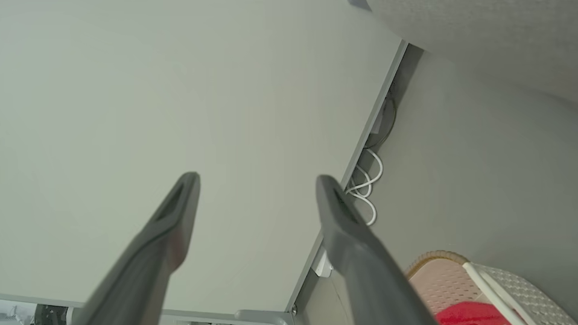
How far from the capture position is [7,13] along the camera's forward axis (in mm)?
470

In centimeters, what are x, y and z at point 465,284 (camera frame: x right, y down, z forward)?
(27.0, 18.8, 46.9)

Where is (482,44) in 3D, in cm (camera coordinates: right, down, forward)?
(15.3, -9.3, 24.5)

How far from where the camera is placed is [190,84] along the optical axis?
60.5cm

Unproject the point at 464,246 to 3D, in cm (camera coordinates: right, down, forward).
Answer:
(30.8, 14.9, 54.2)

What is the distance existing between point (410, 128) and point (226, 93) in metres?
0.437

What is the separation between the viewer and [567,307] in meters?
0.390

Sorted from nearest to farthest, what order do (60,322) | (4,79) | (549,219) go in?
(549,219) → (4,79) → (60,322)

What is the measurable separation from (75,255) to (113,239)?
113mm

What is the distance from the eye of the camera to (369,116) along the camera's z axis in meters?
0.745

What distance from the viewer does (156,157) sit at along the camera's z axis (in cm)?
65.3

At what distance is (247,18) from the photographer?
58.3 centimetres

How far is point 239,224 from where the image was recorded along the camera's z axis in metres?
0.786

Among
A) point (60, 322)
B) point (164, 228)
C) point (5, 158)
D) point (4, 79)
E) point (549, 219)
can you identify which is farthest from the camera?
point (60, 322)

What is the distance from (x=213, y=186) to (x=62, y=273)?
0.482m

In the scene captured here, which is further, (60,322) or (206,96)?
(60,322)

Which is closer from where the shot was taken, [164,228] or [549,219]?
[164,228]

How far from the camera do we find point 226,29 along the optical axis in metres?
0.580

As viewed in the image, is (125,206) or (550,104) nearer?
(550,104)

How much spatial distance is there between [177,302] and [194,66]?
0.689m

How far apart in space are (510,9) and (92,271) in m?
0.945

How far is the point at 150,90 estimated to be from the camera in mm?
590

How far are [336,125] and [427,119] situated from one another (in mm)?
198
